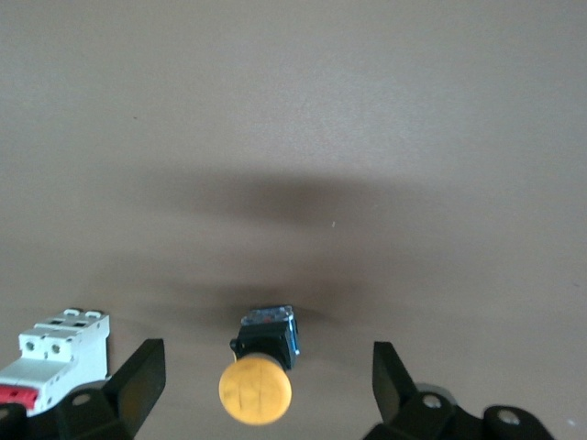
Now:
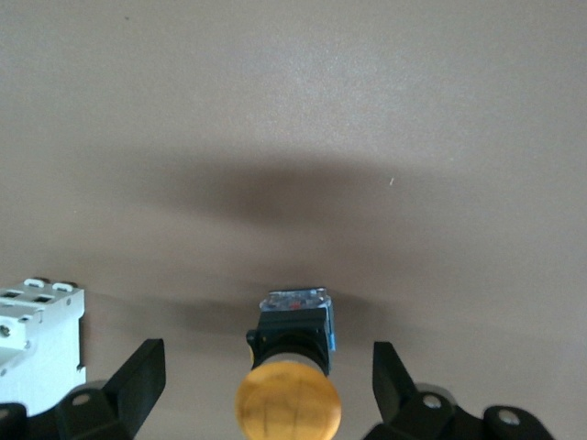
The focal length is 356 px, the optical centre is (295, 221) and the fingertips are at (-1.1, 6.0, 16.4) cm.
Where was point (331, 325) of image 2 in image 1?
[295, 332]
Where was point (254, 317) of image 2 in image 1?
[239, 330]
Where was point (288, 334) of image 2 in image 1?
[259, 341]
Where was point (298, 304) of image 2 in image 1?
[269, 319]
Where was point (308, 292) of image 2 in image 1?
[278, 309]
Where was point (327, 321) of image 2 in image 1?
[290, 330]
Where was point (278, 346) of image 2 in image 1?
[252, 349]
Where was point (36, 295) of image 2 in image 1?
[74, 322]
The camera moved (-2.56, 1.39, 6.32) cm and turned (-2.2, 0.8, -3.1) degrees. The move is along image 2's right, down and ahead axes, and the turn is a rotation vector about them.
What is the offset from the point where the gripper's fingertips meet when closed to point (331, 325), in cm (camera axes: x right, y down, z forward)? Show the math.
In image 1: (295, 332)
Lens distortion: small
Without the rotation = (295, 332) rotated by (2.2, -0.8, 3.1) degrees = (284, 317)
Disparity in x = 284 − 331 = -47 px
Pixels from centre = 284 − 295 = -11 px
Depth = (focal length × move right − pixels from centre × move ahead) ÷ disparity = (356 × (-2.56) − (-11) × 6.32) ÷ (-47) = (-911.36 − (-69.52)) ÷ (-47) = -841.84 ÷ (-47) = 17.9 cm
Right of the camera = (x − centre x) × depth ÷ focal length = (331 − 295) × 17.9 ÷ 356 = 1.8 cm
Down from the camera = (y − centre y) × depth ÷ focal length = (325 − 221) × 17.9 ÷ 356 = 5.2 cm
Offset = (right, down, depth) − fingertips = (1.8, 5.2, 17.9) − (-1.1, 6.0, 16.4) = (2.9, -0.8, 1.5) cm
Between the fingers? no
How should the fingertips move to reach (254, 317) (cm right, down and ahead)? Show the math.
In image 1: (239, 330)
Lens distortion: small
Without the rotation = (239, 330) rotated by (2.2, -0.8, 3.1) degrees = (229, 312)
Disparity in x = 229 − 254 = -25 px
Pixels from centre = 229 − 295 = -66 px
Depth = (focal length × move right − pixels from centre × move ahead) ÷ disparity = (356 × (-2.56) − (-66) × 6.32) ÷ (-25) = (-911.36 − (-417.12)) ÷ (-25) = -494.24 ÷ (-25) = 19.8 cm
Right of the camera = (x − centre x) × depth ÷ focal length = (254 − 295) × 19.8 ÷ 356 = -2.3 cm
Down from the camera = (y − centre y) × depth ÷ focal length = (317 − 221) × 19.8 ÷ 356 = 5.3 cm
Offset = (right, down, depth) − fingertips = (-2.3, 5.3, 19.8) − (-1.1, 6.0, 16.4) = (-1.2, -0.7, 3.4) cm
Between the fingers? no
